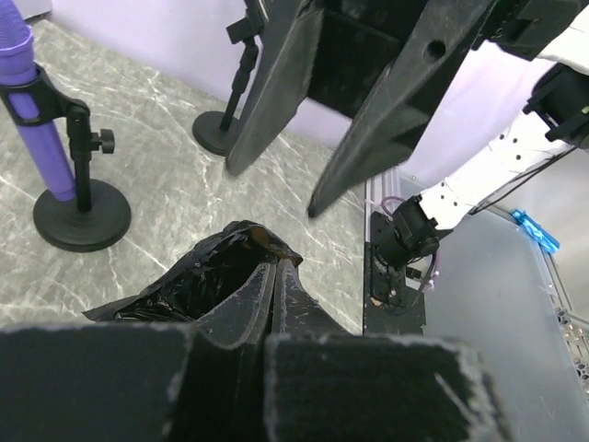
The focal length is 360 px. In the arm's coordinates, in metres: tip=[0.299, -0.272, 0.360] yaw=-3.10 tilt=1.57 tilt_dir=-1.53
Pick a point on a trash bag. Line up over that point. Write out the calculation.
Trash bag: pixel (222, 261)
Going straight down, the gripper lands at: (174, 419)
Gap right in the image ≈ -0.023 m (measured parallel to the ground, though from here the point appears right of the landing spot)
Gap up in the image ≈ -0.003 m
Image right, in the arm's axes = (cos(yaw), sin(yaw)) = (cos(-3.10), sin(-3.10)) = (-0.999, -0.042)
Image up, in the arm's axes = (-sin(yaw), cos(yaw)) = (0.042, -0.999)
Move = gap right * image right + gap up * image up = -0.023 * (-0.999, -0.042) + (-0.003) * (0.042, -0.999) = (0.023, 0.004) m
New position = tip + move = (0.299, -0.272) + (0.023, 0.004) = (0.322, -0.268) m
Length of the move = sqrt(0.023^2 + 0.004^2) = 0.023 m
Lined up before the move (within 0.02 m)? 0.023 >= 0.02, so no
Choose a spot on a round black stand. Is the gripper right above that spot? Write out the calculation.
Round black stand: pixel (70, 229)
Going straight down, the gripper lands at: (174, 419)
Gap right in the image ≈ -0.177 m
Gap up in the image ≈ 0.199 m
Image right, in the arm's axes = (cos(yaw), sin(yaw)) = (cos(-3.10), sin(-3.10)) = (-0.999, -0.042)
Image up, in the arm's axes = (-sin(yaw), cos(yaw)) = (0.042, -0.999)
Move = gap right * image right + gap up * image up = -0.177 * (-0.999, -0.042) + 0.199 * (0.042, -0.999) = (0.185, -0.191) m
New position = tip + move = (0.299, -0.272) + (0.185, -0.191) = (0.484, -0.463) m
Length of the move = sqrt(0.185^2 + (-0.191)^2) = 0.266 m
Lined up (within 0.02 m)? 0.266 >= 0.02, so no
